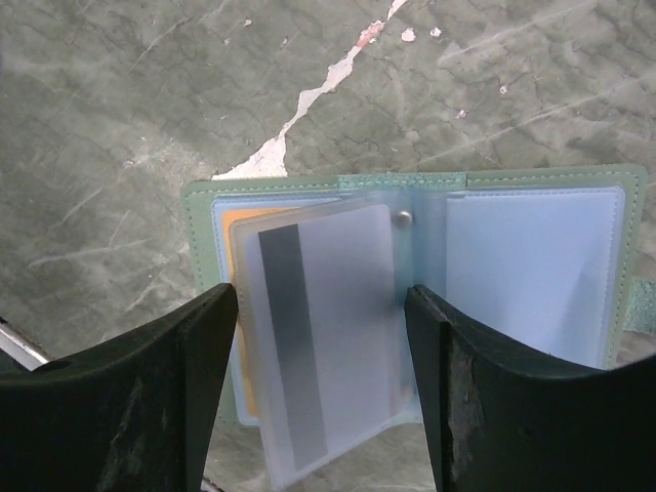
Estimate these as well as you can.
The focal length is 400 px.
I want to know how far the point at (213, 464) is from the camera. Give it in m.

around 0.187 meters

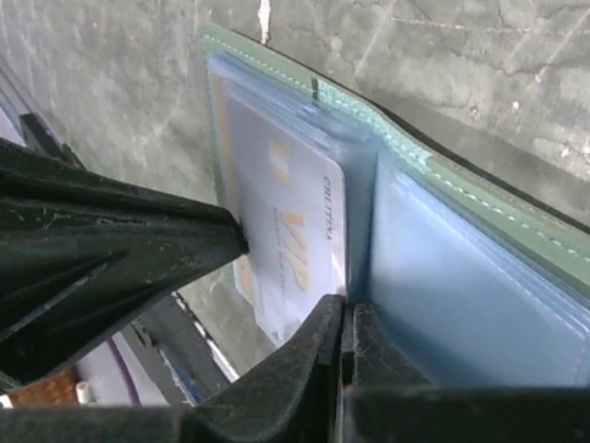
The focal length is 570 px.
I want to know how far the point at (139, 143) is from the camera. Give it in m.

around 0.289 meters

